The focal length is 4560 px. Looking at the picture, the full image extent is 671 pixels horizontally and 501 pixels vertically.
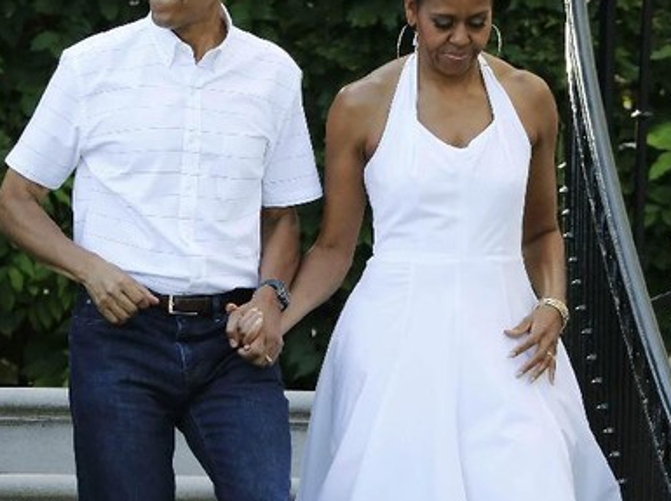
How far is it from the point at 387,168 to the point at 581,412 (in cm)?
63

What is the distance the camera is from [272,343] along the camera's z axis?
870 centimetres

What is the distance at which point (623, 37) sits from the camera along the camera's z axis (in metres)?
14.8

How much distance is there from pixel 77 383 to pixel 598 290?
2128 mm

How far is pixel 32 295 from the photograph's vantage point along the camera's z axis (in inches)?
574

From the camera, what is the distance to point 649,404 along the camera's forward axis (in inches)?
373

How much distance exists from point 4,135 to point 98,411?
20.3 feet

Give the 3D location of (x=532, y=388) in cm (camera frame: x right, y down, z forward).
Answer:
(39, 27, 893)

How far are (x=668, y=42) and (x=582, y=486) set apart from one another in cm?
569

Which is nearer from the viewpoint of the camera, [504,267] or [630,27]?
[504,267]

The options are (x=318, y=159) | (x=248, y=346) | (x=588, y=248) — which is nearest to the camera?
(x=248, y=346)

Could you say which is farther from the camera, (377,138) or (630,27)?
(630,27)

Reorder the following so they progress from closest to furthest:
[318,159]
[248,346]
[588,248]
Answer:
[248,346] < [588,248] < [318,159]

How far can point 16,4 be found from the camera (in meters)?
14.8

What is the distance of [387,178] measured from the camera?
906 centimetres

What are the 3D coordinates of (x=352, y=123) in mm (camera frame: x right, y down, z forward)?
(35, -256, 9197)

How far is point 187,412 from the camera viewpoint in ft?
28.7

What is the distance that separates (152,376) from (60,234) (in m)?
0.38

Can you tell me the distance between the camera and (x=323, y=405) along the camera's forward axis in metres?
9.20

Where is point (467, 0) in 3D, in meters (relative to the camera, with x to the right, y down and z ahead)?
(0.25, -0.48, 8.77)

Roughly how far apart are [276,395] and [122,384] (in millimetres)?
373

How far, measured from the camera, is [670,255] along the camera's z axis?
14.5 m

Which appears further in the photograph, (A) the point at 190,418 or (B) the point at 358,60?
(B) the point at 358,60
